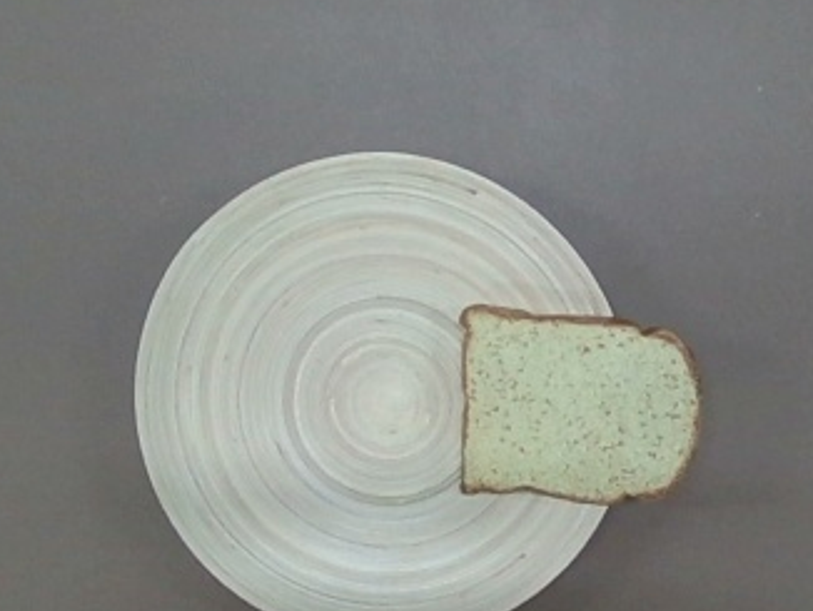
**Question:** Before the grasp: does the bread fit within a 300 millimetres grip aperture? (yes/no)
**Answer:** Yes.

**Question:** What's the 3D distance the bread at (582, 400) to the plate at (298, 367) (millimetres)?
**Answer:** The plate at (298, 367) lies at a distance from the bread at (582, 400) of about 180 millimetres.

